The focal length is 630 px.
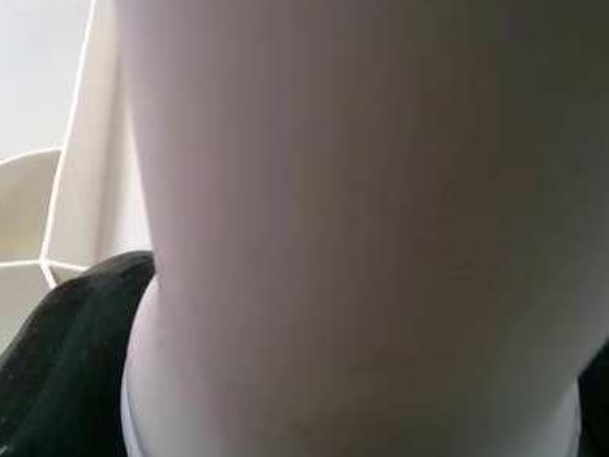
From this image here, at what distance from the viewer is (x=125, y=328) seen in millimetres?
66

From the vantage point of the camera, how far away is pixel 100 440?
0.194ft

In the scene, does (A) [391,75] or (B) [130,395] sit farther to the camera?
(B) [130,395]

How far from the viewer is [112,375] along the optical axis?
0.06m

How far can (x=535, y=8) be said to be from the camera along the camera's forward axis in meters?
0.04

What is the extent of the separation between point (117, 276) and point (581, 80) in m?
0.05

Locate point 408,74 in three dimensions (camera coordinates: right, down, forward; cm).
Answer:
(0.7, -1.1, 4.3)

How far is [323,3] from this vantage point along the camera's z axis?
0.137 feet

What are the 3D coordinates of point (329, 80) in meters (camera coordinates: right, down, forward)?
(0.002, -0.010, 0.044)

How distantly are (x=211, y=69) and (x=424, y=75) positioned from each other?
16 millimetres

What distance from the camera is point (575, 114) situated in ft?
0.14

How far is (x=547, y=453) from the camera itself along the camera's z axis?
6.3 cm

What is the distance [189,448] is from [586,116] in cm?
4.4

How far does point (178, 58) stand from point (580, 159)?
0.103ft

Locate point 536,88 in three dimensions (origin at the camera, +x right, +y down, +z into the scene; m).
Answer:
(0.016, -0.010, 0.043)

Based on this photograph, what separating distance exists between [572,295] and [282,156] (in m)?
0.03

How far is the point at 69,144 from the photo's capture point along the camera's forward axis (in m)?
0.13

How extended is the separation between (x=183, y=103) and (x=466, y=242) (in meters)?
0.03

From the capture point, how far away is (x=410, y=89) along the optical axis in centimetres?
4.3
